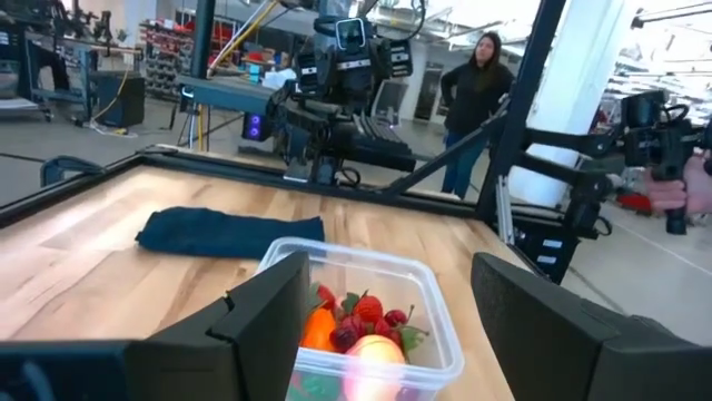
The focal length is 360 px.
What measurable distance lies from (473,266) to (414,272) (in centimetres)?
29.7

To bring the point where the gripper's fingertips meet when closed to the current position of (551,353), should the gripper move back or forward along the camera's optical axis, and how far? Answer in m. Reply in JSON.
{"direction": "back", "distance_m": 0.040}

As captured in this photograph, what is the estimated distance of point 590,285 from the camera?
2.426 m

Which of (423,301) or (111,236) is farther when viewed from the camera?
(111,236)

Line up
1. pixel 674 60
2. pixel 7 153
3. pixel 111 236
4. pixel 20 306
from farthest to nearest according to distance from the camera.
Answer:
1. pixel 674 60
2. pixel 7 153
3. pixel 111 236
4. pixel 20 306

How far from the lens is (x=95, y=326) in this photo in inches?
11.95

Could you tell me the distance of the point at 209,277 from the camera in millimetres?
399

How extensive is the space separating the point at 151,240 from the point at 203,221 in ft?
0.243

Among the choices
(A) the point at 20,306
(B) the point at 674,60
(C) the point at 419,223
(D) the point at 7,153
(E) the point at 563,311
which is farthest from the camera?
(B) the point at 674,60

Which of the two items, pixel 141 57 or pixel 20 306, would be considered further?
pixel 141 57

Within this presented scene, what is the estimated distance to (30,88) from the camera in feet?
11.327

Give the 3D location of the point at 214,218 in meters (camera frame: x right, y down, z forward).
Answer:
(-0.205, 0.021, 0.510)

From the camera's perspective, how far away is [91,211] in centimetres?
47.4

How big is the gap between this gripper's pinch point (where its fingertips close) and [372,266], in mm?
294

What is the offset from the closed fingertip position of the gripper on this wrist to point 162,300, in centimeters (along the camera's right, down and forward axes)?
(-20.3, 7.5, 24.2)

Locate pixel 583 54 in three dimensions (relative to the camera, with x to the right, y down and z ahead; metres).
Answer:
(2.043, -1.365, 3.245)

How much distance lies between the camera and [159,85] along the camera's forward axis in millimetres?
3967

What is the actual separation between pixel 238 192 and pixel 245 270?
25.6 cm

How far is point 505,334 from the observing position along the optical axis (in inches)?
3.39

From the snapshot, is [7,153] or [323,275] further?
[7,153]

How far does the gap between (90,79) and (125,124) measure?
486 millimetres

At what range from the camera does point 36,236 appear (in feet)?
1.307

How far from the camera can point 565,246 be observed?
0.816 m

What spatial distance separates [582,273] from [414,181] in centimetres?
239.6

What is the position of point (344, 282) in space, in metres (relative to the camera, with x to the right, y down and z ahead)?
(-0.016, 0.084, 0.389)

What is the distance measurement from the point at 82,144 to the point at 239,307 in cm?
378.2

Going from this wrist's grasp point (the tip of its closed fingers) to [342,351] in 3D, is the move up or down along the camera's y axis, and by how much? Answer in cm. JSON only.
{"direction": "down", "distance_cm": 9.8}
